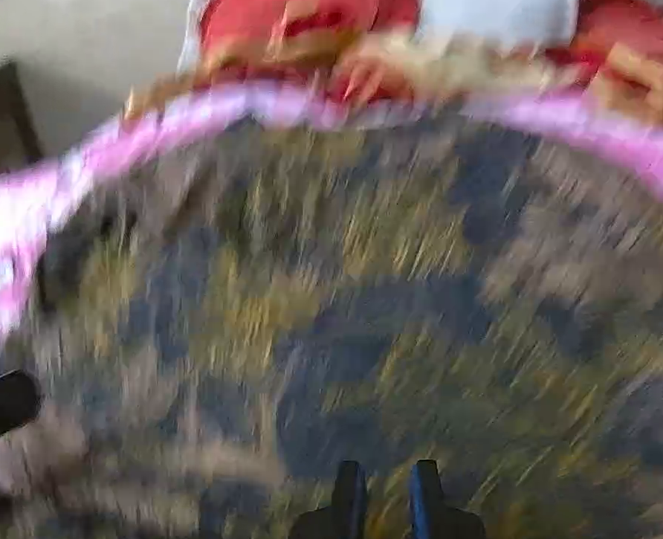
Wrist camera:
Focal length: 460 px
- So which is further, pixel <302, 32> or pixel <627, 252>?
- Pixel <302, 32>
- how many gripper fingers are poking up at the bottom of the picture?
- there are two gripper fingers at the bottom.
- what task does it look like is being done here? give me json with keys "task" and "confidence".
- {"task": "handling or spreading out a large patterned cloth, maybe making a bed", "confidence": "low"}
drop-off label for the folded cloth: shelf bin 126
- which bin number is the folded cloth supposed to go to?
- it's supposed to go to shelf bin 126.
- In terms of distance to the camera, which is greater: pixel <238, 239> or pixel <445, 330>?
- Pixel <238, 239>
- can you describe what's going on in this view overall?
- it's a blurry, motion-streaked shot looking over a big patterned cloth in dark blue, mustard and brownish tones, spread over something pink and white. red and tan fabric sits along the far edge with a whitish thing among it, and there's a plain pale wall behind. dark gripper parts show at the bottom and left edges.
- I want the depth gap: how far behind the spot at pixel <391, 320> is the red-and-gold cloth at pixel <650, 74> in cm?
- 12.5 cm
